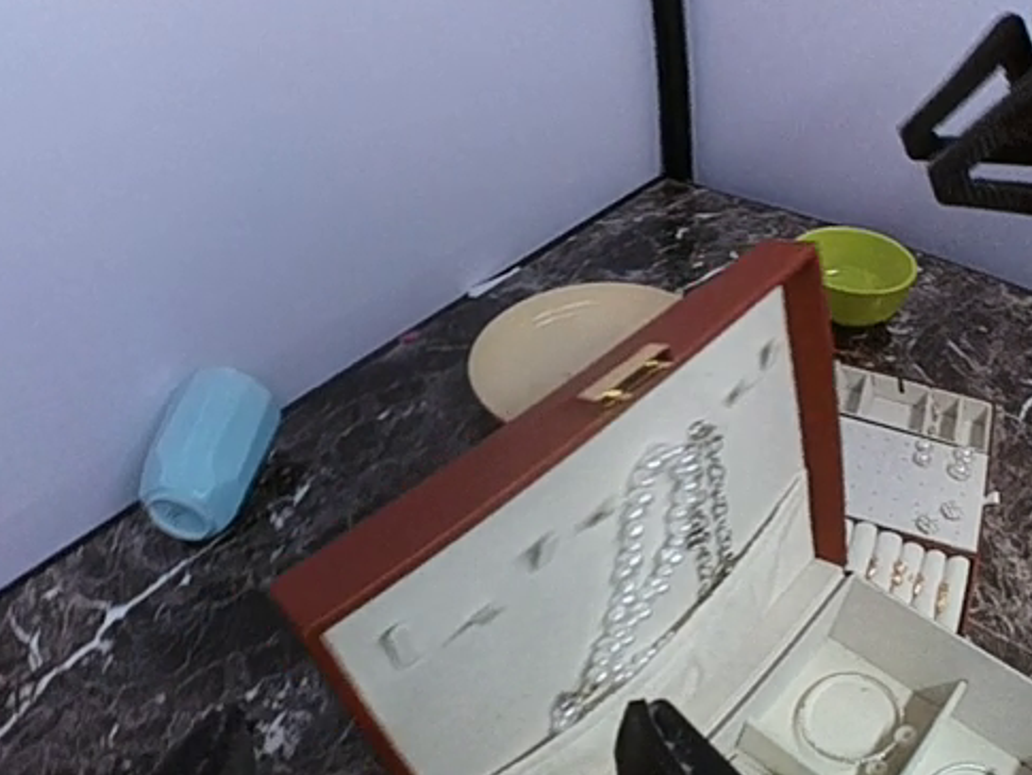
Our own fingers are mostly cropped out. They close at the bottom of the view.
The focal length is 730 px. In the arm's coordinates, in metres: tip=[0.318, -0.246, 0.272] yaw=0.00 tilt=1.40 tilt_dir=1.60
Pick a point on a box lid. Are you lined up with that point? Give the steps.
Box lid: pixel (452, 614)
Spot straight below the gripper: below the image
Error right in the image ≈ -0.009 m
Error up in the image ≈ 0.082 m
Image right, in the arm's axes = (cos(yaw), sin(yaw)) = (cos(0.00), sin(0.00)) = (1.000, 0.000)
Image up, in the arm's axes = (-sin(yaw), cos(yaw)) = (0.000, 1.000)
Move = error right × image right + error up × image up = -0.009 × (1.000, 0.000) + 0.082 × (0.000, 1.000) = (-0.009, 0.082) m
Goal = tip + move = (0.318, -0.246) + (-0.009, 0.082) = (0.309, -0.164) m
Distance to move = √((-0.009)² + 0.082²) = 0.082 m
Lined up (within 0.02 m)? 0.082 ≥ 0.02, so no
